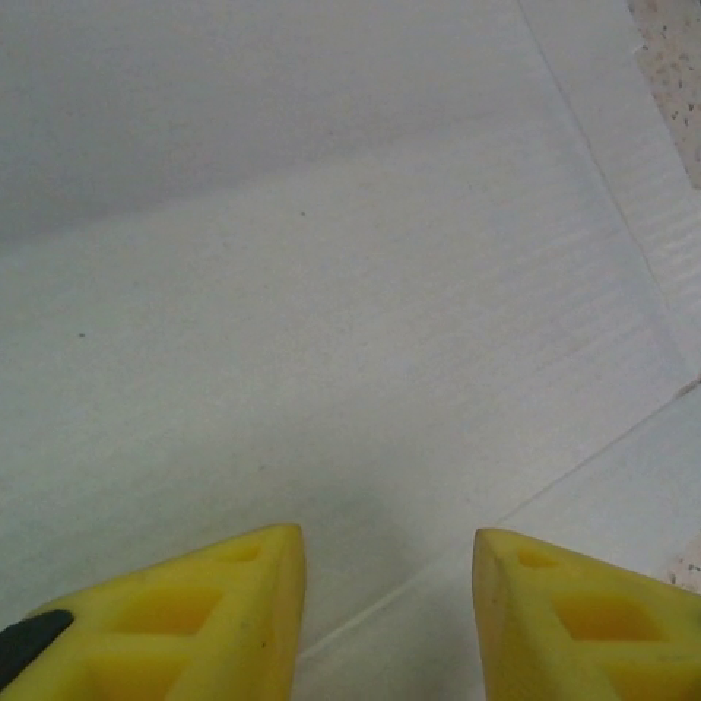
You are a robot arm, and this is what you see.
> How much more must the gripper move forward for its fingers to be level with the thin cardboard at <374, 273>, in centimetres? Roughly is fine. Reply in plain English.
Roughly 4 cm.
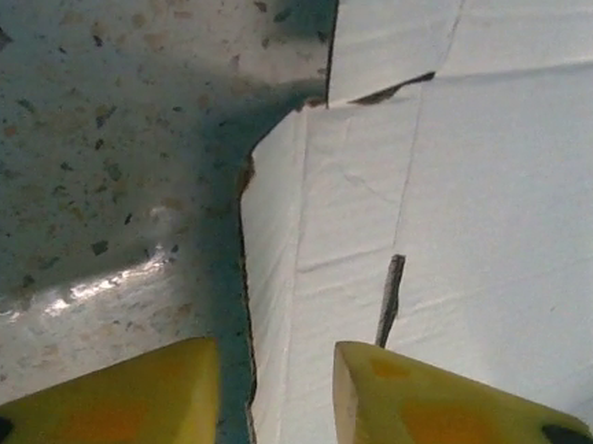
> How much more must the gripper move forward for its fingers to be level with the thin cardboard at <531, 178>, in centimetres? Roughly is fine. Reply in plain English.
Roughly 6 cm.
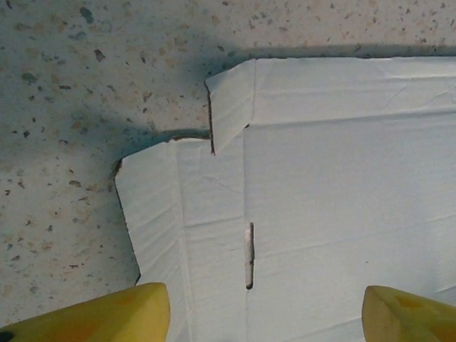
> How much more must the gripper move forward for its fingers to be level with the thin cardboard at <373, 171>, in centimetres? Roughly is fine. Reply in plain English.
Roughly 9 cm.
